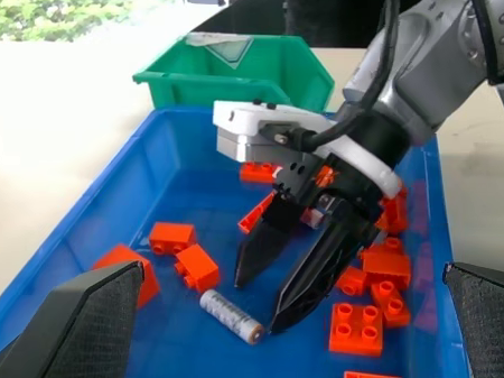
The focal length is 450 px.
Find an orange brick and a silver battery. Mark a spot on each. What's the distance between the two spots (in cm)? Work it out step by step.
Orange brick: at (357, 324), depth ≈ 25.6 cm
Silver battery: at (225, 311), depth ≈ 27.0 cm
Offset across the image ≈ 7.7 cm
Depth offset = 27.0 - 25.6 = 1.4 cm
Straight-line distance = sqrt(offset across the image^2 + depth offset^2) = sqrt(7.7^2 + 1.4^2) = 7.8 cm
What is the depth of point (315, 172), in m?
0.247
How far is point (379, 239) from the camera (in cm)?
29.7
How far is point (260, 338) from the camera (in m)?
0.263
